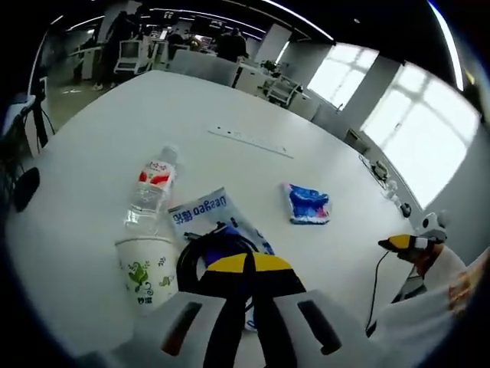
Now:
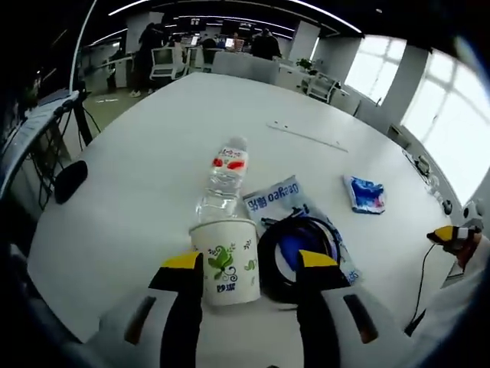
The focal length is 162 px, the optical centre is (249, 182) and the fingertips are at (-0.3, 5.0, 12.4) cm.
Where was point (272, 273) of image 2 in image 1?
[193, 286]
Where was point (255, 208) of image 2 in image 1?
[180, 222]
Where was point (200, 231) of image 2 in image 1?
[122, 247]
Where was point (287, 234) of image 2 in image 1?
[209, 248]
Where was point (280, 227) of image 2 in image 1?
[201, 243]
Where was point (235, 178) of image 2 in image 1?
[157, 193]
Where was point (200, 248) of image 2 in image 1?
[123, 263]
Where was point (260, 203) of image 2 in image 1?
[185, 217]
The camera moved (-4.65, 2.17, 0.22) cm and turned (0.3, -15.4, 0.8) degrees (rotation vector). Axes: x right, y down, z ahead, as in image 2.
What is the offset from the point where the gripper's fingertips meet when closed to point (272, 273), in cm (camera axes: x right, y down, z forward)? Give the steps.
Match in image 1: (193, 286)
Lens distortion: too large to triangulate
Estimated depth ≈ 16.4 cm
Right of the camera ≈ 2.6 cm
Down from the camera ≈ 10.4 cm
Offset = (right, down, depth) − fingertips = (2.6, 10.4, 16.4) − (-0.3, 5.0, 12.4) = (2.9, 5.4, 4.0) cm
Is that point where the fingertips would close? no
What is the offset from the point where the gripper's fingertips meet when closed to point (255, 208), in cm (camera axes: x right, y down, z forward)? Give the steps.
Match in image 1: (180, 222)
Lens distortion: too large to triangulate
Estimated depth ≈ 23.1 cm
Right of the camera = (x − centre x) × depth / focal length = (255 − 249) × 23.1 / 162 = 0.9 cm
Down from the camera = (y − centre y) × depth / focal length = (208 − 182) × 23.1 / 162 = 3.7 cm
Offset = (right, down, depth) − fingertips = (0.9, 3.7, 23.1) − (-0.3, 5.0, 12.4) = (1.2, -1.3, 10.7) cm
Is that point where the fingertips would close? no
